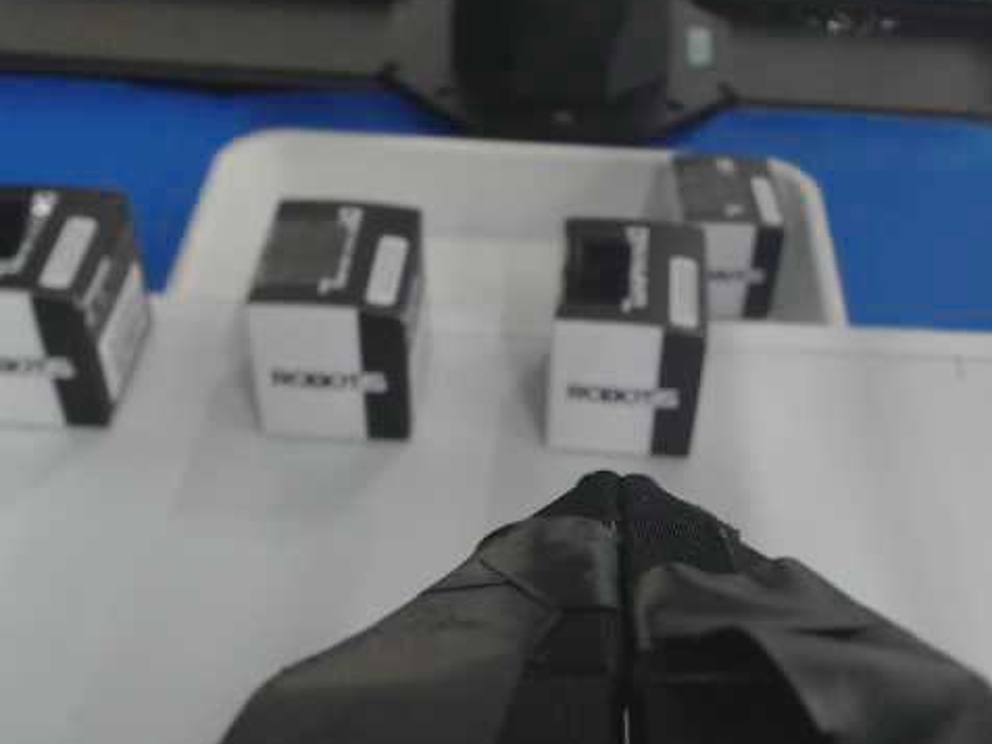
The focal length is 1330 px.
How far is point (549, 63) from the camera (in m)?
0.712
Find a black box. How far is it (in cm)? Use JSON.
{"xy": [632, 315], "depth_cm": 40.9}
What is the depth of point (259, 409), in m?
0.430
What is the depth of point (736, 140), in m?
0.732
